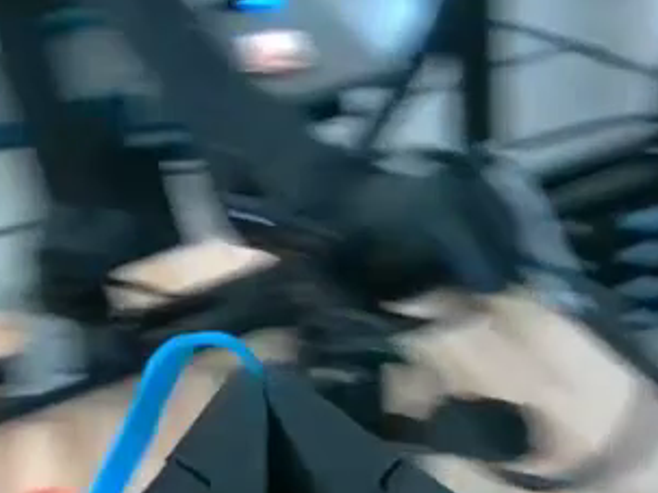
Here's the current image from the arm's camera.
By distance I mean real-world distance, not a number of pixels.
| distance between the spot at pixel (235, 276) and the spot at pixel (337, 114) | 34.6 centimetres |
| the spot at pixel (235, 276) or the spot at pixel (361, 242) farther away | the spot at pixel (235, 276) |
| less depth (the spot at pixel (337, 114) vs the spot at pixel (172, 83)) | the spot at pixel (172, 83) |
